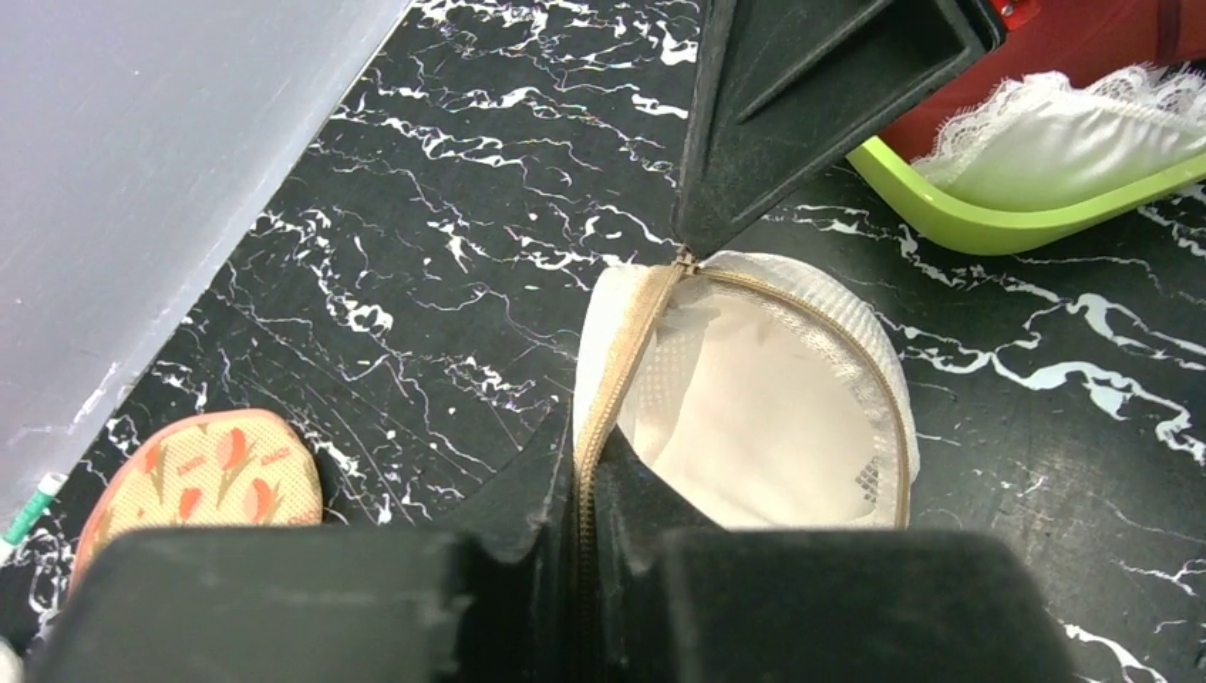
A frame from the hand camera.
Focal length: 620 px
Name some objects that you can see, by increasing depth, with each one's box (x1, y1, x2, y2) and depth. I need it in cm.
1. white lace cloth: [913, 67, 1206, 211], 27.9 cm
2. green plastic basket: [848, 137, 1206, 255], 30.0 cm
3. beige patterned pouch: [73, 410, 323, 586], 42.3 cm

